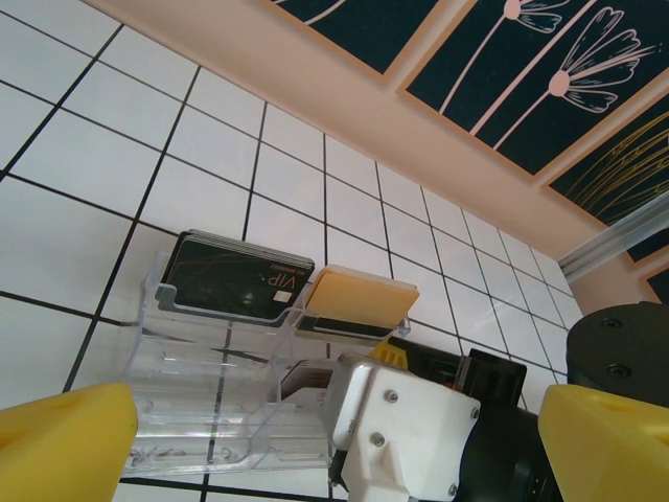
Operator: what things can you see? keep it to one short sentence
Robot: a clear holder with dark and tan cards, a white grid-lined surface, dark panels with flower drawings, a metal rail and parts of a gripper.
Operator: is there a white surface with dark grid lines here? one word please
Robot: yes
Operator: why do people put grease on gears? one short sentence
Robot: it cuts down friction and wear so the gears run smoothly and last longer.
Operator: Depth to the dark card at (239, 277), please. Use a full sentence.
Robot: The dark card at (239, 277) sits 25.5 centimetres from the camera.
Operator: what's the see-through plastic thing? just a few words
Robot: a clear card holder
